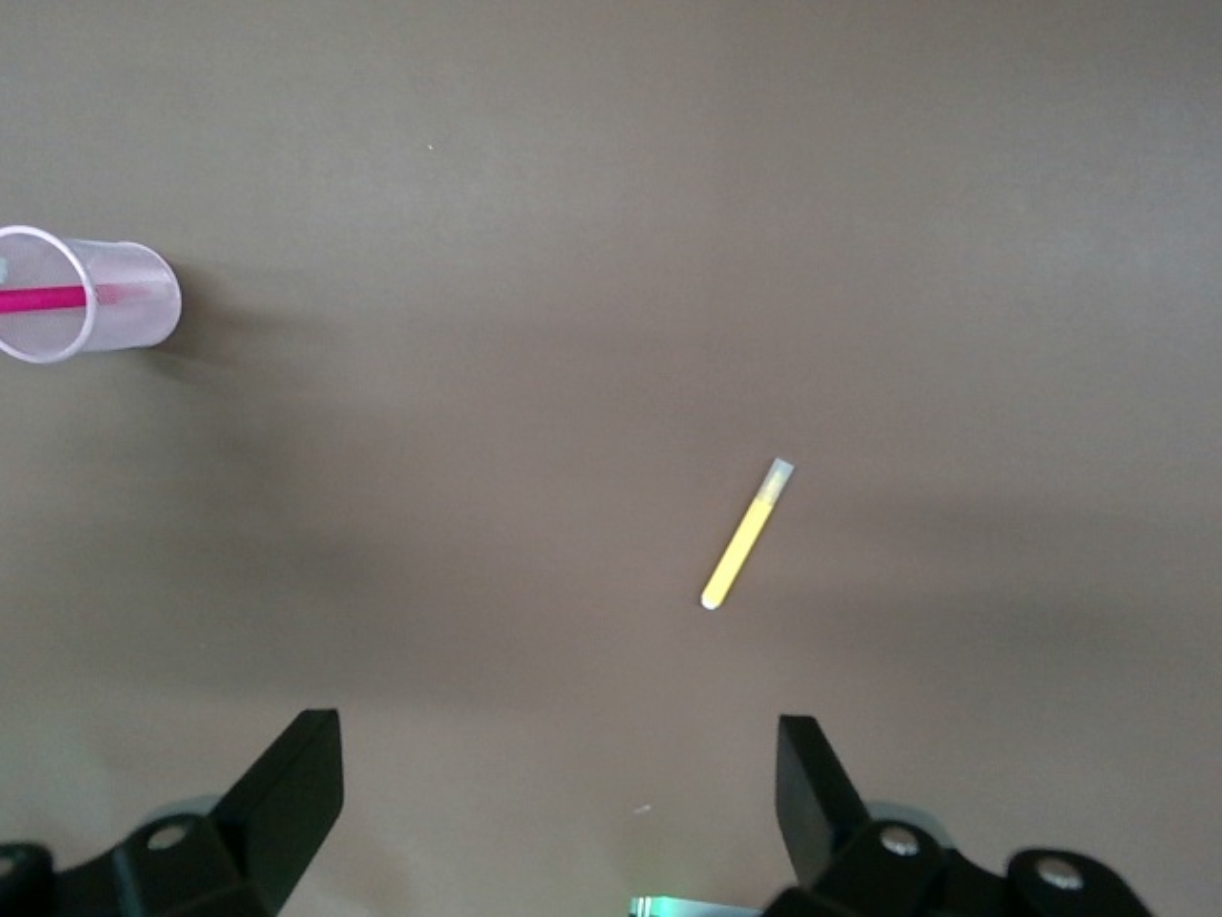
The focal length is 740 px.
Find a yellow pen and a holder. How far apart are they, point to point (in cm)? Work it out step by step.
Yellow pen: pixel (745, 537), depth ≈ 57.4 cm
Holder: pixel (151, 316), depth ≈ 55.0 cm
Difference in the image plane ≈ 47.9 cm
Depth difference = 57.4 − 55.0 = 2.4 cm
Distance = √(difference in the image plane² + depth difference²) = √(47.9² + 2.4²) = 48.0 cm
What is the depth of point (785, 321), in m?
0.542
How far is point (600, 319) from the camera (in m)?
0.556
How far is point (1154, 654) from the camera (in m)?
0.566
